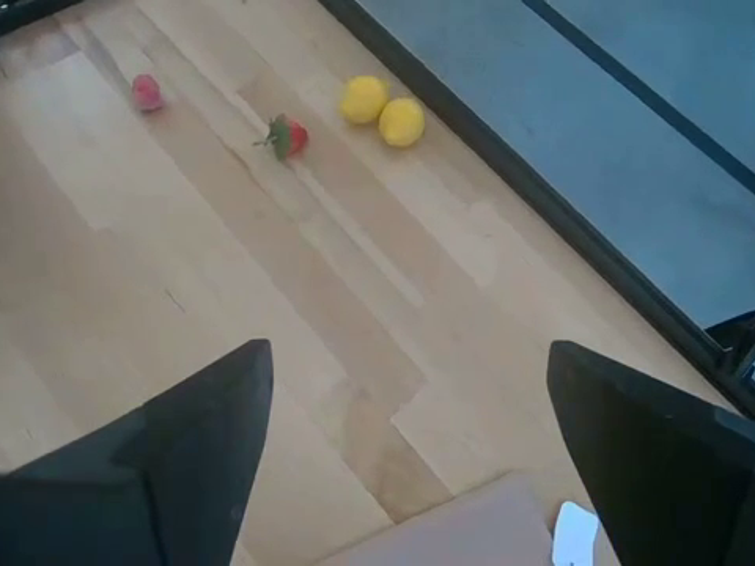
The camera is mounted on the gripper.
gripper-frame offset to the small strawberry located at (288, 134) in cm? Answer in JSON. Positive means left and up and forward.
Answer:
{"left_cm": 9.1, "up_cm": 1.8, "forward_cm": 39.9}
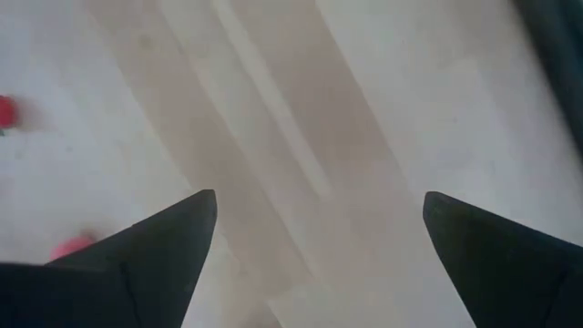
gripper-frame offset to the red berry located at (9, 117) in cm? Answer in JSON. Use signs: + is left and up and forward.
Answer:
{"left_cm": 22.7, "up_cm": 1.1, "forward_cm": 12.6}
